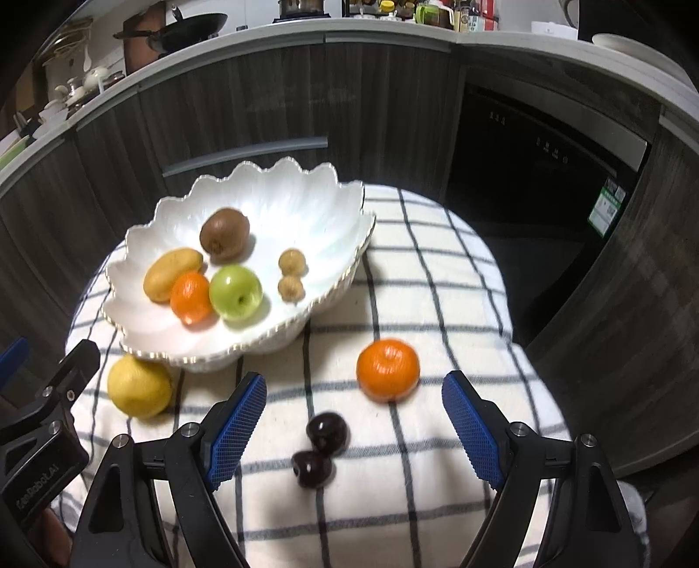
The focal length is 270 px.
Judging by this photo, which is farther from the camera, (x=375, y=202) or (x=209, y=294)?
(x=375, y=202)

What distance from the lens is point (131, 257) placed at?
22.7 centimetres

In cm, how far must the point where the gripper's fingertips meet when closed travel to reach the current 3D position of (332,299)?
7.6

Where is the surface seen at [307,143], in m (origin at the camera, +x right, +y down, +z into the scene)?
(-0.141, -0.483, 0.712)

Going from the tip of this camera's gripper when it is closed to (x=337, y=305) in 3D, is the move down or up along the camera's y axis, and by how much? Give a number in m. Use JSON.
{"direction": "up", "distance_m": 0.033}

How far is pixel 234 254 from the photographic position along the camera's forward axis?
0.27 meters

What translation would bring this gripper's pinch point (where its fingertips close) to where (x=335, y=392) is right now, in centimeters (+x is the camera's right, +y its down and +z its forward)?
(-1.5, 3.4, 7.1)

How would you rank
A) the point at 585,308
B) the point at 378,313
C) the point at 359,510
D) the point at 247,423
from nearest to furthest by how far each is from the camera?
1. the point at 247,423
2. the point at 359,510
3. the point at 378,313
4. the point at 585,308

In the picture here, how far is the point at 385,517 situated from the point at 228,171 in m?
0.94

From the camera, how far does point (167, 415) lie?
17.7 centimetres

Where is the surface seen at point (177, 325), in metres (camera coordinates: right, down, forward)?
(-0.173, 0.023, 0.224)

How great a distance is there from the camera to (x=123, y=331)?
0.16 m

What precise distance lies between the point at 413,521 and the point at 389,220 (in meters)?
0.32

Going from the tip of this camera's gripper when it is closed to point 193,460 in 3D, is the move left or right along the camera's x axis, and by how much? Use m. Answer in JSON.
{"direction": "left", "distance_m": 0.047}

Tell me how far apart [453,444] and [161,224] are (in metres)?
0.39

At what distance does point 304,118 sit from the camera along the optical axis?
648 mm

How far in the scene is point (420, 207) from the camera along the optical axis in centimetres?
35.7

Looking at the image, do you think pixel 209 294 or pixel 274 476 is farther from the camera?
pixel 209 294

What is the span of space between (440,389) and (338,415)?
0.08 metres

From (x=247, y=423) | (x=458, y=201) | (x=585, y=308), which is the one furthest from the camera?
(x=458, y=201)

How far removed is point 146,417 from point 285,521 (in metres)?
0.14

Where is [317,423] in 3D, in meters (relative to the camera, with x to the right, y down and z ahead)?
(-0.023, 0.080, 0.163)

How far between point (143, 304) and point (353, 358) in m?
0.22

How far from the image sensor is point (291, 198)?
31.7 centimetres

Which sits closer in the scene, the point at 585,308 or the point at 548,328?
the point at 585,308

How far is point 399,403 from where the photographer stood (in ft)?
0.63

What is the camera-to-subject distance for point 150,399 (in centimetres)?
15.4
